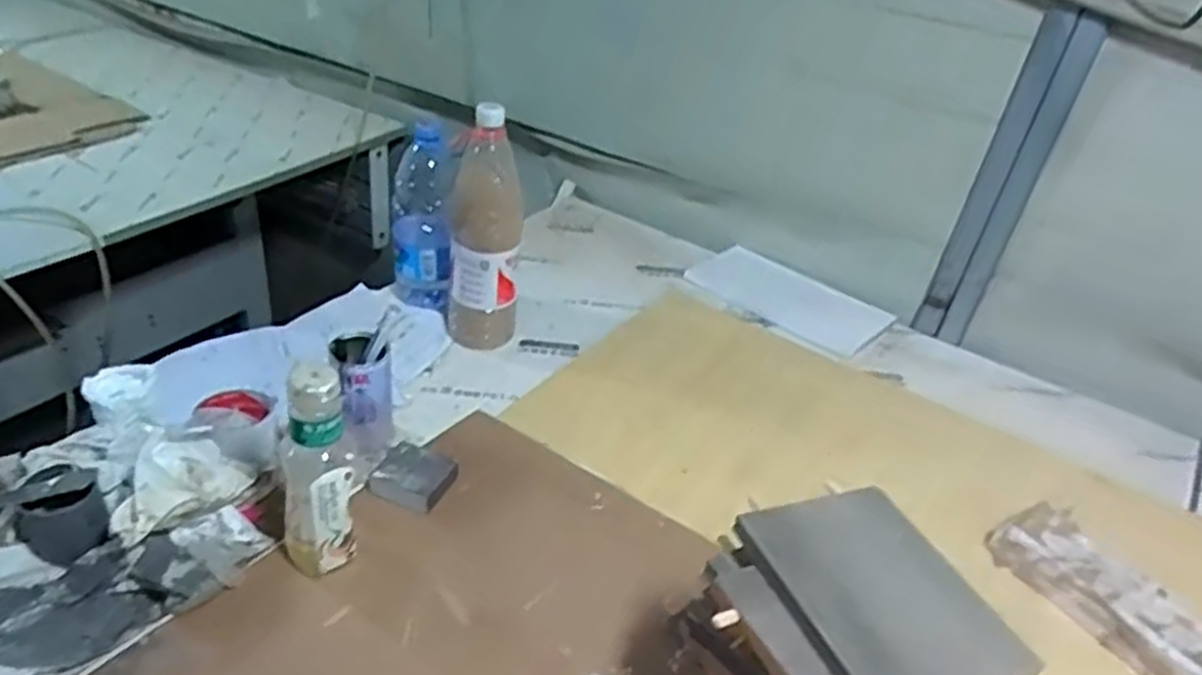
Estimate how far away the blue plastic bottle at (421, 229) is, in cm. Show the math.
Opposite edges: (423, 120), (420, 307)
Physical size: about 24.9 cm
Size in pixels = sqrt((423 - 420)^2 + (307 - 120)^2) = 187 px
Focal length: about 810 px
Distance from the camera = focal length * physical size / size in pixels = 810 * 24.9 / 187 = 107.9 cm
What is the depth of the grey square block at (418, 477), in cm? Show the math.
Opposite edges: (380, 462), (446, 491)
Physical size: about 7.4 cm
Size in pixels = sqrt((446 - 380)^2 + (491 - 462)^2) = 72 px
Distance from the camera = focal length * physical size / size in pixels = 810 * 7.4 / 72 = 83.2 cm
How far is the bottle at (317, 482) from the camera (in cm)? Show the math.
Opposite edges: (312, 361), (323, 575)
Physical size: about 18.1 cm
Size in pixels = sqrt((323 - 312)^2 + (575 - 361)^2) = 214 px
Distance from the camera = focal length * physical size / size in pixels = 810 * 18.1 / 214 = 68.5 cm
